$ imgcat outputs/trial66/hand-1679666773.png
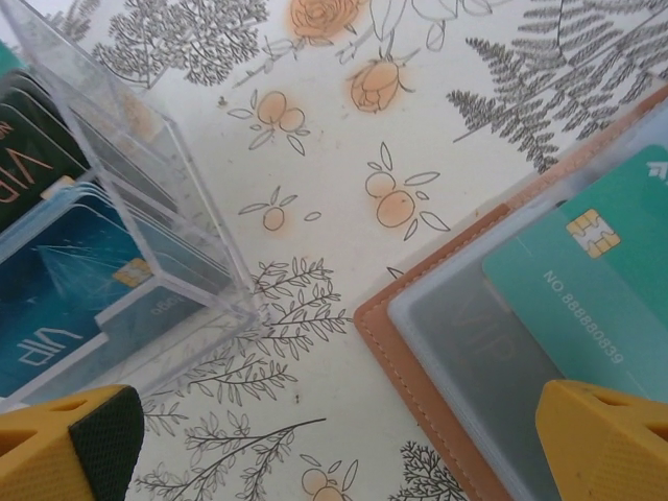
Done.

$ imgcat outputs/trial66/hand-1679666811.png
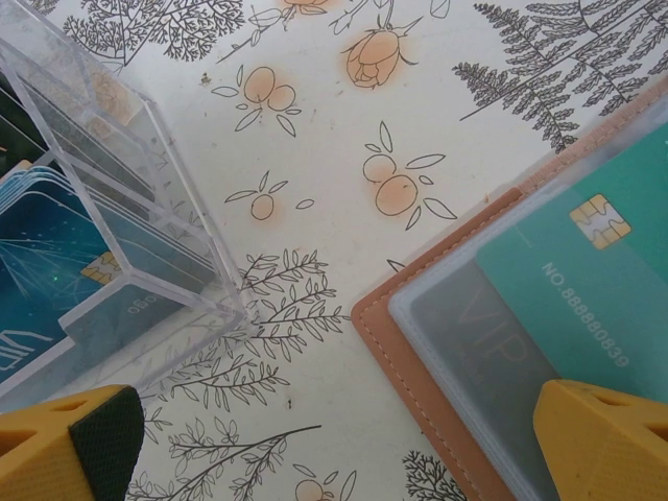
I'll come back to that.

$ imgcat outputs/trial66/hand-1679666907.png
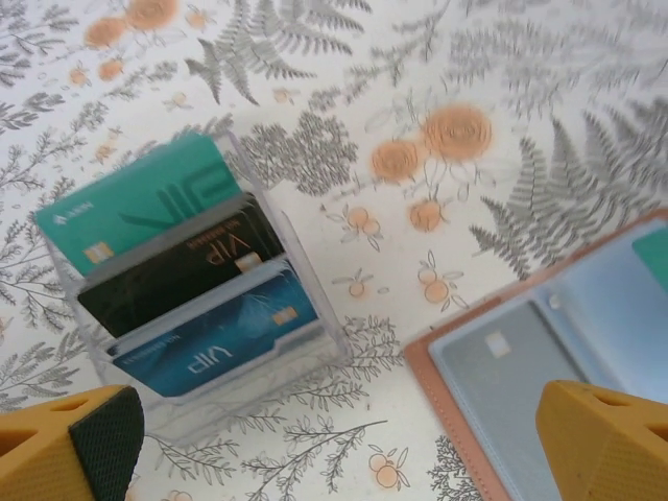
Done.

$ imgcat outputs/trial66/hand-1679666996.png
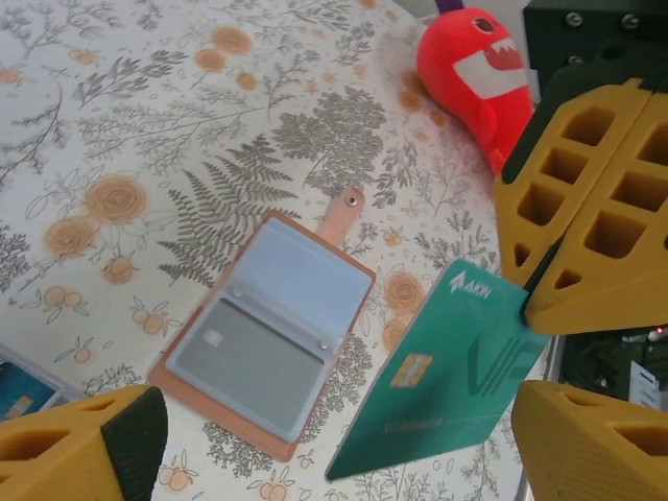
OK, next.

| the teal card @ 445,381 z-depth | 101 mm |
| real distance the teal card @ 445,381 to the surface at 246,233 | 247 mm |
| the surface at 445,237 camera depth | 398 mm |
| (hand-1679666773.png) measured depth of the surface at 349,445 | 129 mm |
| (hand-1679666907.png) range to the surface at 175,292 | 193 mm |
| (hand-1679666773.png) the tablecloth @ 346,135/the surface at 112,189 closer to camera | the surface at 112,189 |
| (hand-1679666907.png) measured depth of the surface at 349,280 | 231 mm |
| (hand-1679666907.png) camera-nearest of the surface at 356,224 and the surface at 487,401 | the surface at 487,401 |
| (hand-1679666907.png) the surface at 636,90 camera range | 239 mm |
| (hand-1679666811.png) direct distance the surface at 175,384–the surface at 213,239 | 50 mm |
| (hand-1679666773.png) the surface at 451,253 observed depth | 127 mm |
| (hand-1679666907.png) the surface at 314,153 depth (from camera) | 258 mm |
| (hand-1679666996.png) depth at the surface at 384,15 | 537 mm |
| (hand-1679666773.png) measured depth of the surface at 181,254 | 119 mm |
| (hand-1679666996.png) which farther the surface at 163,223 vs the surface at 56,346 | the surface at 163,223 |
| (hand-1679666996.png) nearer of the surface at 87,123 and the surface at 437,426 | the surface at 437,426 |
